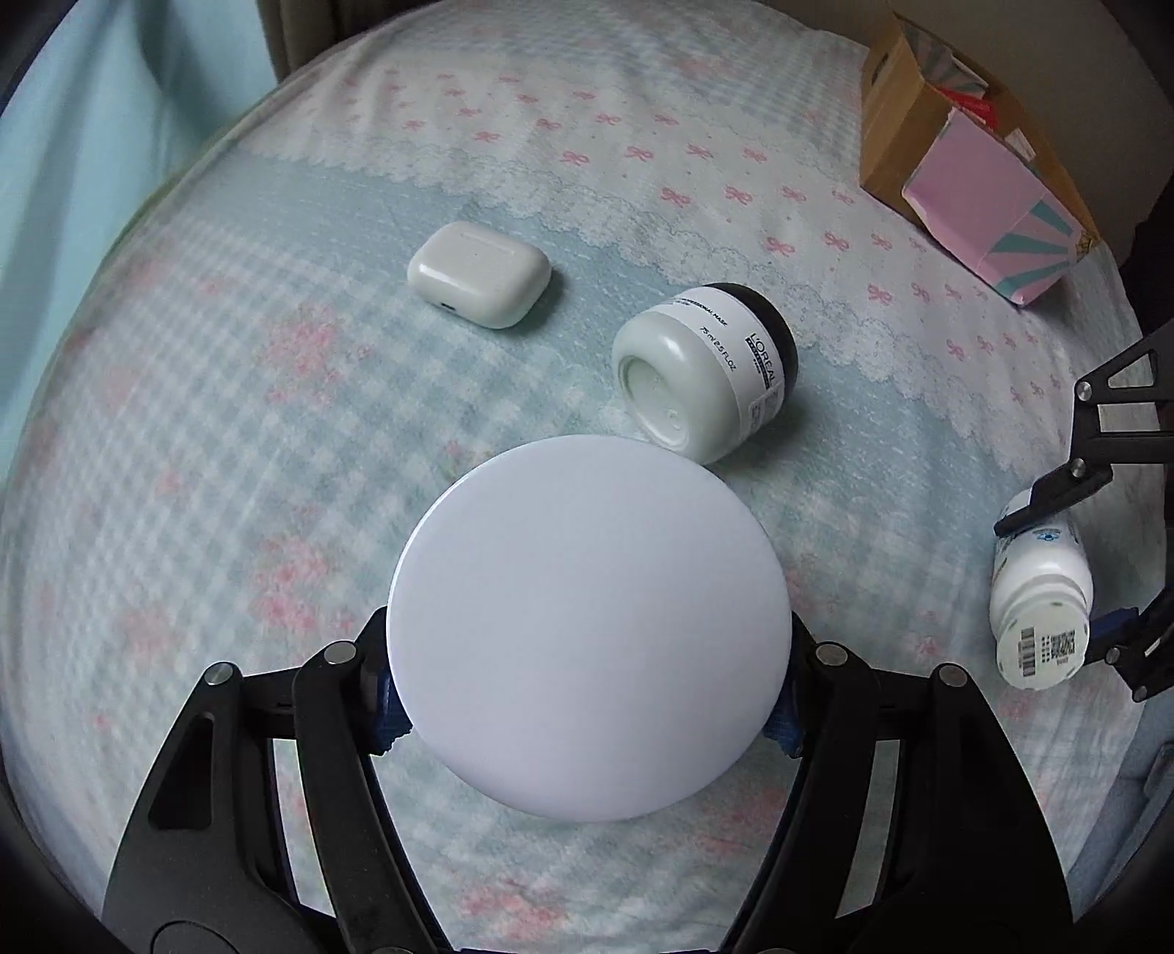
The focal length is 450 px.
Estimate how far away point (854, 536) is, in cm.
15.8
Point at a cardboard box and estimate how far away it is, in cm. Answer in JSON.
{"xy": [923, 153], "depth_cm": 17.4}
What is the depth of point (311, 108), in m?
0.234
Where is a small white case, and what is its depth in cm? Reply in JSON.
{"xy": [470, 269], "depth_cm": 16.9}
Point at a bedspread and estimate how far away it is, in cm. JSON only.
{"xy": [254, 412], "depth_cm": 16.2}
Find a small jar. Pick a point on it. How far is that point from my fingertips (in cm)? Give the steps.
Where the fingertips would meet: at (587, 568), depth ≈ 13.1 cm
Small jar: at (706, 365), depth ≈ 12.6 cm
Forward = object depth − fingertip depth = 12.6 − 13.1 = -0.5 cm
Right of the fingertips ≈ 3.4 cm
Down from the fingertips ≈ -5.9 cm
Distance = √(forward² + right² + down²) = √((-0.5)² + 3.4² + (-5.9)²) = 6.8 cm
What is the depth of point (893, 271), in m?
0.205
